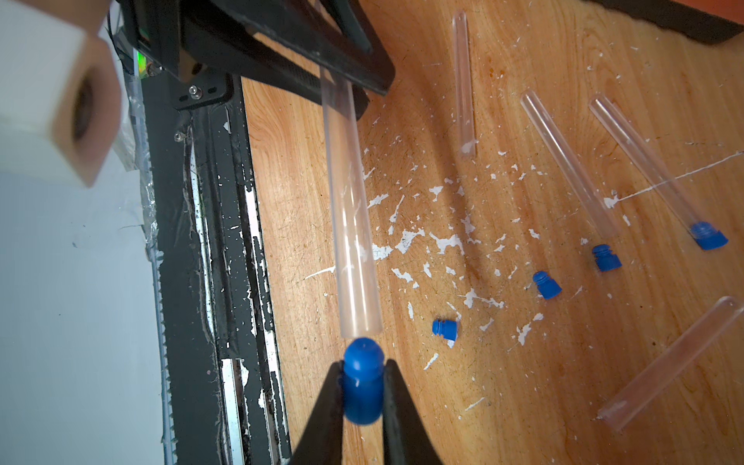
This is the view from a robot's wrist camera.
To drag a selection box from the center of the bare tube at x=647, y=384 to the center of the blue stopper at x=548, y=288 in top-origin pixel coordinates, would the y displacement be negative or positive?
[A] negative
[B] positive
[A] negative
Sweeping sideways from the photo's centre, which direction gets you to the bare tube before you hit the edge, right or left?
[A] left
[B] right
[B] right
